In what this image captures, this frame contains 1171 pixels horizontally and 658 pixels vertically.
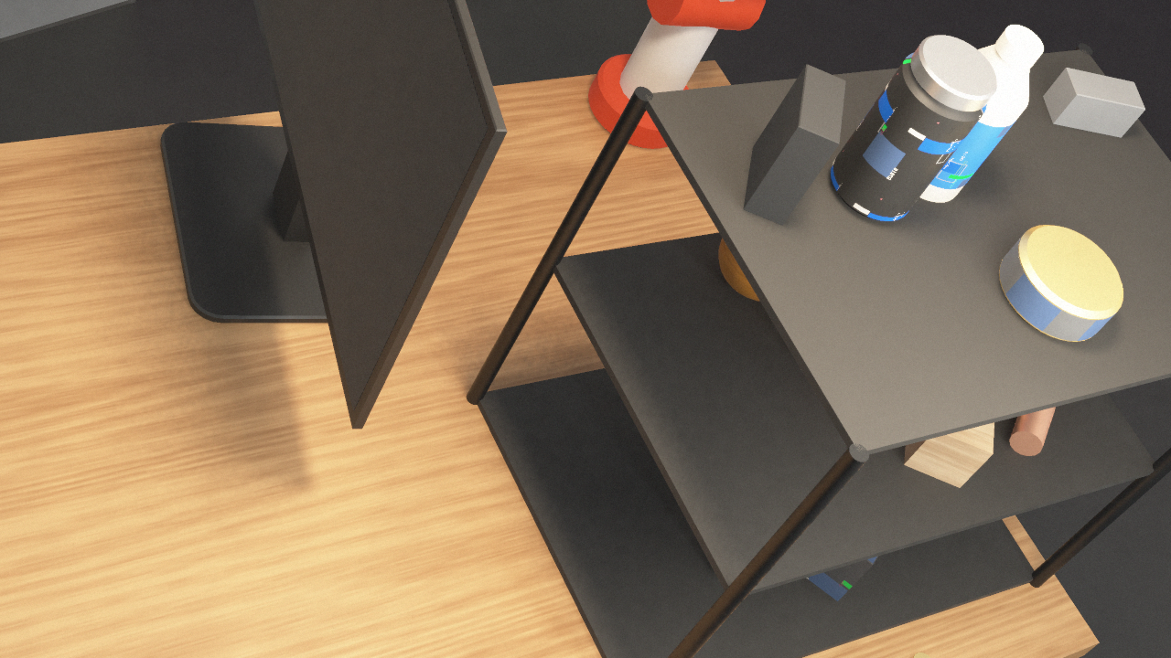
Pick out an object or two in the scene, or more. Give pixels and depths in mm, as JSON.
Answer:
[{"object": "monitor", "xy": [347, 171], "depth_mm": 1363}, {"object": "box", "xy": [795, 144], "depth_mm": 1168}]

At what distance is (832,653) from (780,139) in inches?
20.54

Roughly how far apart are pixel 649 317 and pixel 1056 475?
1.195 ft

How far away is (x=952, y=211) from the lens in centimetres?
130.3

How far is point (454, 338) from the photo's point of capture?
1.57 meters

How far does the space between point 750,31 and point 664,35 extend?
1.44 m

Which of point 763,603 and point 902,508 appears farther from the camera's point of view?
point 763,603

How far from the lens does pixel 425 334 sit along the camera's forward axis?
1557 mm

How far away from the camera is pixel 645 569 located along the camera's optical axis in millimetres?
1482

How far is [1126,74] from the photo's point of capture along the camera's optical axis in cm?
349.6

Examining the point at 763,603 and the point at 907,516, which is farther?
the point at 763,603

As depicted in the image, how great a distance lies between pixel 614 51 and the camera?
2.96m

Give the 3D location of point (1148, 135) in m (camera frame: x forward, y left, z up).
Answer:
(1.457, -0.463, 0.159)

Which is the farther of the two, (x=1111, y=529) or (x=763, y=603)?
(x=1111, y=529)

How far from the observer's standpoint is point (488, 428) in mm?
1520

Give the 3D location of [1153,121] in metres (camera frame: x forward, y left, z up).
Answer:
(3.431, -1.099, 0.403)

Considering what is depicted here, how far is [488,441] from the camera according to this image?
4.958 ft

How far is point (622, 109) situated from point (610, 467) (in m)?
0.42
